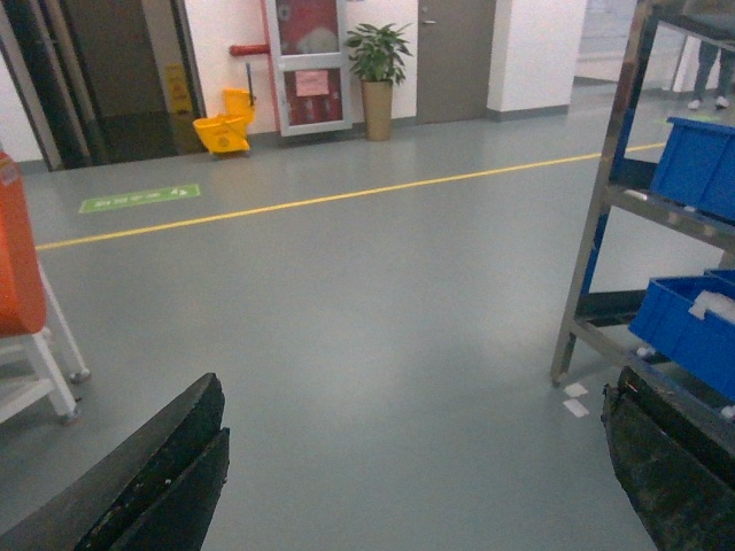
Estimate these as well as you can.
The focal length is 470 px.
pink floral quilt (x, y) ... no pink floral quilt in this image
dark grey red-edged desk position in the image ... not in view
shelf post (x, y) ... [593, 251]
